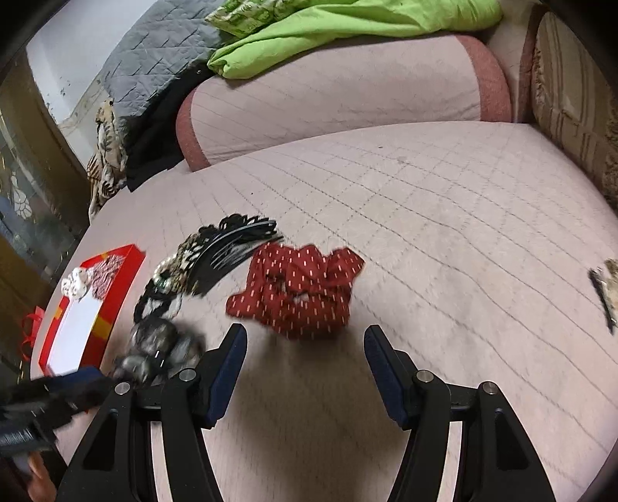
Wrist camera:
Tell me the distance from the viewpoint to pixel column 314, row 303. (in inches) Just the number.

6.2

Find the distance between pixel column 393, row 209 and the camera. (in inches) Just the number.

8.5

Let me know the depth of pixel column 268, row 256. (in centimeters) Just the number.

18.5

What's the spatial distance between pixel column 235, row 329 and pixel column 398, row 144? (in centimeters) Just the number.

32.5

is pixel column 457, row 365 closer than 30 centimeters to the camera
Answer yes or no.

Yes

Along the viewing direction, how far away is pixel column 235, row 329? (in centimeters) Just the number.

10.8

